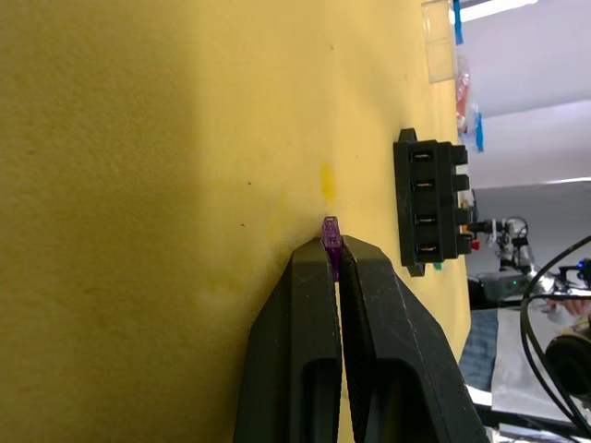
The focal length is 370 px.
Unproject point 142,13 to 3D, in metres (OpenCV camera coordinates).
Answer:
(-0.027, -0.036, 0.065)

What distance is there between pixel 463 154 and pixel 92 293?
187 mm

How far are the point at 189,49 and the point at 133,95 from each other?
0.018 metres

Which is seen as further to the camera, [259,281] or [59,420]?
[259,281]

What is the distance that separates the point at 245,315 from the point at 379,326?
0.100 ft

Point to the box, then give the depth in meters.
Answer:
(429, 212), 0.187 meters

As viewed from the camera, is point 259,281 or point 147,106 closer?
point 147,106

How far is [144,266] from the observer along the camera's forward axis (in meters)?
0.062

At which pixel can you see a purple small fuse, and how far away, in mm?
[330,232], 99 mm

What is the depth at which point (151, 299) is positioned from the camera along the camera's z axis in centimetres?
6.2

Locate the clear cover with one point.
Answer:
(440, 41)

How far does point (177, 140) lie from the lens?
0.227 ft

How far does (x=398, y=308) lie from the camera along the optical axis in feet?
0.213

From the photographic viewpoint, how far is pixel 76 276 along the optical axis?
5.3cm

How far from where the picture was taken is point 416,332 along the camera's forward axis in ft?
0.207

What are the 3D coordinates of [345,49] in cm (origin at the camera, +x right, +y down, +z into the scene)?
(2.0, -6.4, 14.2)

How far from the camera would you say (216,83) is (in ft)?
0.259

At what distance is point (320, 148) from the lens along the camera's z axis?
0.382ft

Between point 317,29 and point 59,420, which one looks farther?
point 317,29

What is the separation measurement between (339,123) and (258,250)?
0.066 meters
